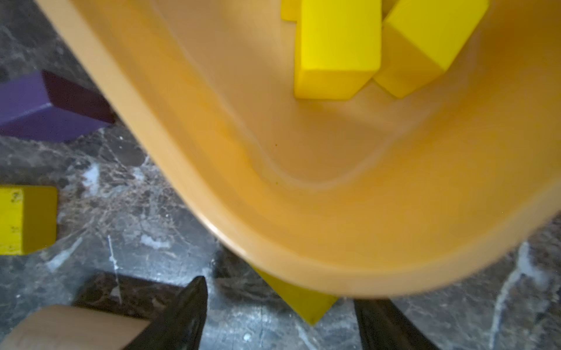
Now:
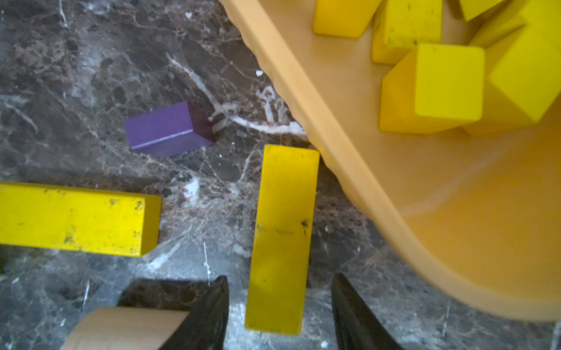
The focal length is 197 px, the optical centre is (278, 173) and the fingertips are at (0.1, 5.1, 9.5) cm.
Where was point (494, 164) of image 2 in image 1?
[421, 126]
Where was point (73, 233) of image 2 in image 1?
out of view
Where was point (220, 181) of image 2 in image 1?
[122, 166]
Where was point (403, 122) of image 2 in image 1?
[308, 84]
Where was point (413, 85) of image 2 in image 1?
[301, 36]
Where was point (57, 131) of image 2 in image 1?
out of view
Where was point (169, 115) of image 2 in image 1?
[22, 87]
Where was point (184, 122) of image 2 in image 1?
[39, 94]
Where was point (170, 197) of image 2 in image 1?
[68, 188]
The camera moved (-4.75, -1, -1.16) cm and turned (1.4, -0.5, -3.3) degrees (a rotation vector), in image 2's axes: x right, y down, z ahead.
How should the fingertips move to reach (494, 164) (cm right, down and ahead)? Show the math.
Match in image 1: (421, 126)
Lens distortion: small
Without the rotation = (421, 126) rotated by (-1.4, 0.5, 3.3) degrees = (425, 139)
Disparity in x = 425 − 494 = -69 px
Pixels from centre = 425 − 278 = 147 px
Depth = (focal length × move right − pixels from centre × move ahead) ÷ disparity = (197 × (-4.75) − 147 × (-1.16)) ÷ (-69) = (-935.75 − (-170.52)) ÷ (-69) = -765.23 ÷ (-69) = 11.1 cm
Right of the camera = (x − centre x) × depth ÷ focal length = (494 − 278) × 11.1 ÷ 197 = 12.2 cm
Down from the camera = (y − centre y) × depth ÷ focal length = (164 − 173) × 11.1 ÷ 197 = -0.5 cm
Offset = (right, down, depth) − fingertips = (12.2, -0.5, 11.1) − (0.1, 5.1, 9.5) = (12.1, -5.6, 1.6) cm
Between the fingers? no
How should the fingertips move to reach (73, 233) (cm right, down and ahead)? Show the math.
Match in image 1: out of view, so can't triangulate
Estimated depth ≈ 10.2 cm
Right of the camera = (x − centre x) × depth ÷ focal length = (73 − 278) × 10.2 ÷ 197 = -10.6 cm
Down from the camera = (y − centre y) × depth ÷ focal length = (233 − 173) × 10.2 ÷ 197 = 3.1 cm
Offset = (right, down, depth) − fingertips = (-10.6, 3.1, 10.2) − (0.1, 5.1, 9.5) = (-10.7, -2.0, 0.7) cm
Between the fingers? no
